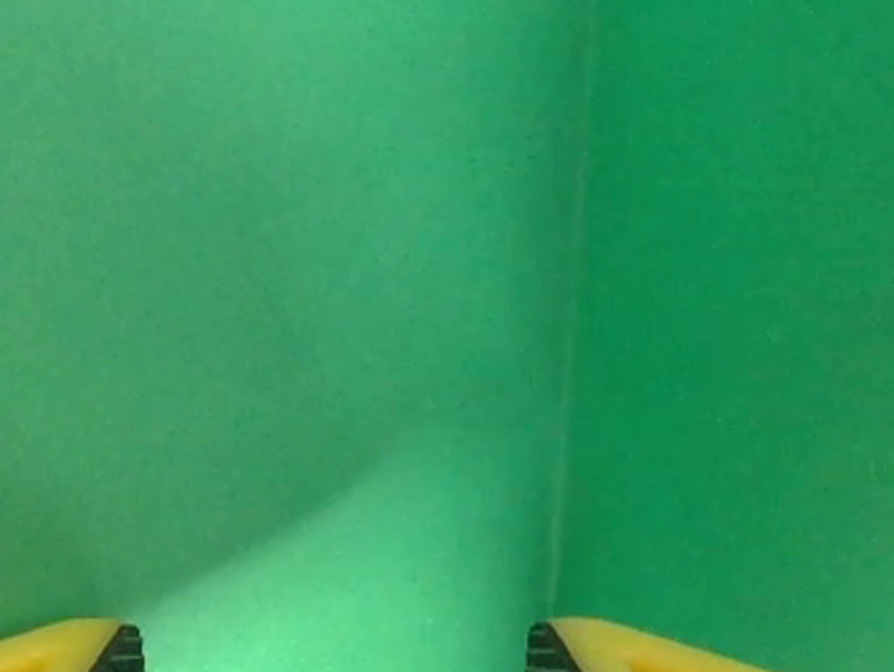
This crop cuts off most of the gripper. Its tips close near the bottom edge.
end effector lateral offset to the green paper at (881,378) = right by 44 millimeters
